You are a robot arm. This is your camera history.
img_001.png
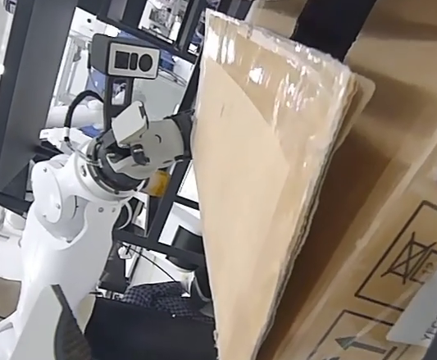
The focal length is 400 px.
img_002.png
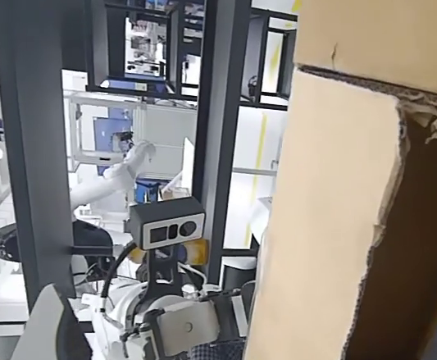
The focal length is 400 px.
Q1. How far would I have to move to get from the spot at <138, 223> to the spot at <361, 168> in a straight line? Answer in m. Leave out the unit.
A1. 0.251

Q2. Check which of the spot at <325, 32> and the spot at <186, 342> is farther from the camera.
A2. spot at <186, 342>

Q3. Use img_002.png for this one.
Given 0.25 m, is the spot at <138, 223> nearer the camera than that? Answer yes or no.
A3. No.

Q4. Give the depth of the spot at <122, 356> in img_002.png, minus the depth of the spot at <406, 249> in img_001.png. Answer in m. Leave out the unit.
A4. 0.365

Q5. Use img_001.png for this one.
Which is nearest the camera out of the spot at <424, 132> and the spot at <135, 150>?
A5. spot at <424, 132>

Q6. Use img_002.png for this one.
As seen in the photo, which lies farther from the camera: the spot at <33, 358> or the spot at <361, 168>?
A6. spot at <361, 168>

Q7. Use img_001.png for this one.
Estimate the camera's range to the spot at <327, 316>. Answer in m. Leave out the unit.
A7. 0.109

